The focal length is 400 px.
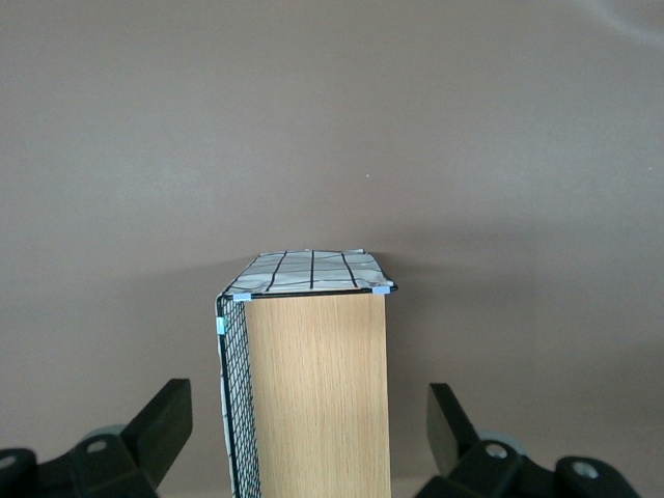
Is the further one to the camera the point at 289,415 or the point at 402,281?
the point at 402,281

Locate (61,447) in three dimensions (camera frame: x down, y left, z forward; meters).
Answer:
(0.285, 0.403, 0.591)

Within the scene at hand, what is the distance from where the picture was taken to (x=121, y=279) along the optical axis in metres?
0.54

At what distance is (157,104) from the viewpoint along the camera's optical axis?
1.705 ft

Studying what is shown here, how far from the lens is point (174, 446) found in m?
0.13

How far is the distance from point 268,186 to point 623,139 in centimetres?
47.3

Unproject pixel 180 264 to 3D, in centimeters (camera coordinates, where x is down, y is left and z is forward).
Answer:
(1.3, 20.9, 54.2)

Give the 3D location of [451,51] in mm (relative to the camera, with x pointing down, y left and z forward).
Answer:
(-260, -150, 513)

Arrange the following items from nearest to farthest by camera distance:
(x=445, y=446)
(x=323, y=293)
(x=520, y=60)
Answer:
(x=445, y=446), (x=323, y=293), (x=520, y=60)

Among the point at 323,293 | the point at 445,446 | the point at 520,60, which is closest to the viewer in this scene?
the point at 445,446

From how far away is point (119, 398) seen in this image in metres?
0.56

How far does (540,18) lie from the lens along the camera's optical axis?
51.0 cm

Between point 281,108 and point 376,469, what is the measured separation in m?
0.43

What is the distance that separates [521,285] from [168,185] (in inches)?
19.47

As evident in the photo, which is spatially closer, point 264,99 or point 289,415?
point 289,415

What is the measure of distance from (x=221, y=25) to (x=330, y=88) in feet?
0.52

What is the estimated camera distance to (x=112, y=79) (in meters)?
0.52

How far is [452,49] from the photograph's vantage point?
51.2 centimetres

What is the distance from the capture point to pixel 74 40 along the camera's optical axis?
1.684ft

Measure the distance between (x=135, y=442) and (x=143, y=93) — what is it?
0.52 meters

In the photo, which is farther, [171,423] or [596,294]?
[596,294]

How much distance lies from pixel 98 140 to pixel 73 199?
8.6 centimetres

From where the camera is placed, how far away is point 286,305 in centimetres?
35.1
